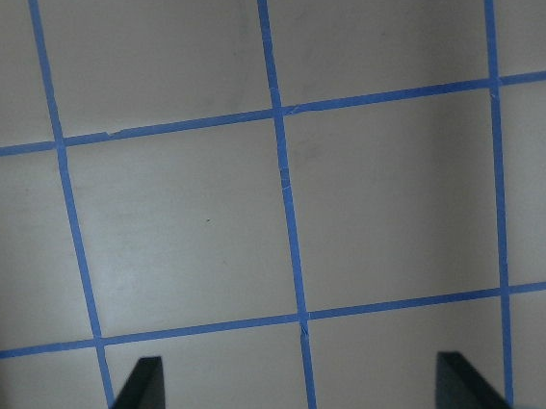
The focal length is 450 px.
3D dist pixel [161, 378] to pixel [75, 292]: 42.6 centimetres
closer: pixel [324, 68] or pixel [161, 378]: Pixel [161, 378]
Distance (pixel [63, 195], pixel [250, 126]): 22.6 centimetres
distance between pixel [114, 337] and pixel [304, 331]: 22.6 centimetres
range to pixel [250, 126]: 49.2 centimetres
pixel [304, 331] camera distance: 52.9 centimetres
